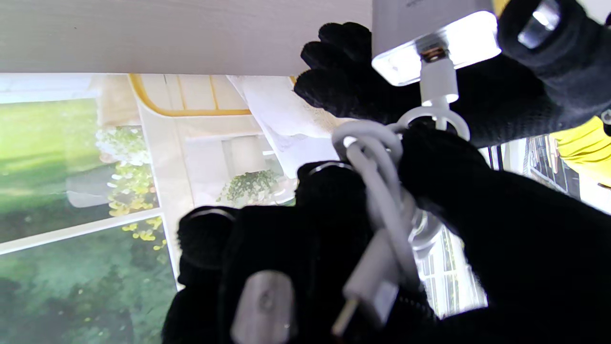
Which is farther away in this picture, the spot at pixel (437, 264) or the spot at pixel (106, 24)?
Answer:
The spot at pixel (437, 264)
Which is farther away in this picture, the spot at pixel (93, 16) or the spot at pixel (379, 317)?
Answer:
The spot at pixel (93, 16)
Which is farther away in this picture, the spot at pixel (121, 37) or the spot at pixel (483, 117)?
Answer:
The spot at pixel (121, 37)
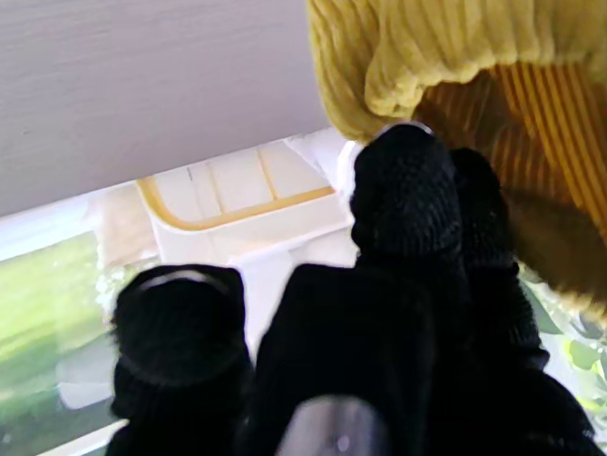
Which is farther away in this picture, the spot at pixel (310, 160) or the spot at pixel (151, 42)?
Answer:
The spot at pixel (310, 160)
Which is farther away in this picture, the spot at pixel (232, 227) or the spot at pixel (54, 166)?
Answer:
The spot at pixel (232, 227)
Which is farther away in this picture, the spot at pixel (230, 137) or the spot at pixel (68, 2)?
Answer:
The spot at pixel (230, 137)
